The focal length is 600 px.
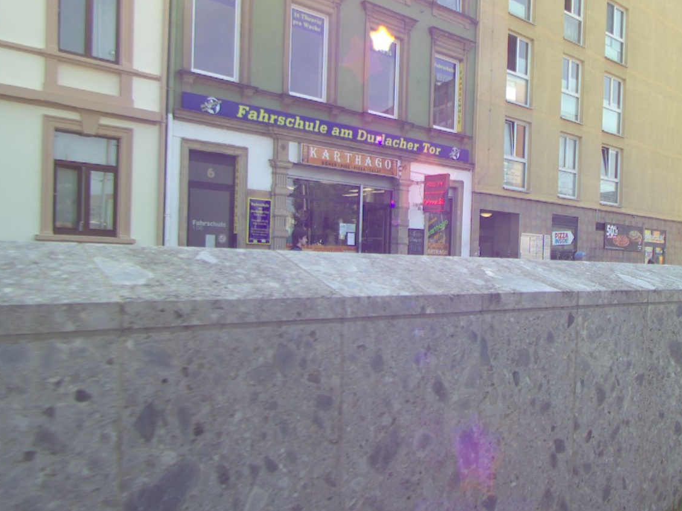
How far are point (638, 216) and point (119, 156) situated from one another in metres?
20.1

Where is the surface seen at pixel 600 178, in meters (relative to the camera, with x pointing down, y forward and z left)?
(-2.80, 21.83, -9.86)

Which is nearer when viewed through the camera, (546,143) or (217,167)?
(217,167)

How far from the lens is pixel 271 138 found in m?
14.2

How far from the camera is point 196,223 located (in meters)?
13.4

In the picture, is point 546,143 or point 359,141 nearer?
point 359,141

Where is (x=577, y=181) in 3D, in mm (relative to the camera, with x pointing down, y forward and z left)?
(-2634, 21220, -8699)

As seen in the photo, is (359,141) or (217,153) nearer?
(217,153)

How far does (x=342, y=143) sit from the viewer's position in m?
15.1

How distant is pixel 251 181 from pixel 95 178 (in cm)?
319

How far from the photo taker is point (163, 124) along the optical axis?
41.7ft

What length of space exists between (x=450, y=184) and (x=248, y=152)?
656 cm

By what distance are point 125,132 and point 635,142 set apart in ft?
64.4

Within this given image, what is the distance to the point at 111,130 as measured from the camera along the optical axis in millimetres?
12254

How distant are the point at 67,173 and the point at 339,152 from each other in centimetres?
598

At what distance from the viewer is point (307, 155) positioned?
14.5m

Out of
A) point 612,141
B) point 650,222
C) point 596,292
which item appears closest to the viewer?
point 596,292

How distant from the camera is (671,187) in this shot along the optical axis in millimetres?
25100

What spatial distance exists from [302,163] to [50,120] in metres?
5.44

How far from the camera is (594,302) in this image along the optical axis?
8.11 ft

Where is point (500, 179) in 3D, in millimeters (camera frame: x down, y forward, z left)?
(-2320, 18544, -5044)

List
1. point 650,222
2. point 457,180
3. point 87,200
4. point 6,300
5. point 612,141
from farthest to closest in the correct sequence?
point 650,222 > point 612,141 > point 457,180 > point 87,200 > point 6,300

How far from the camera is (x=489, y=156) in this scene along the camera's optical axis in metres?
18.2
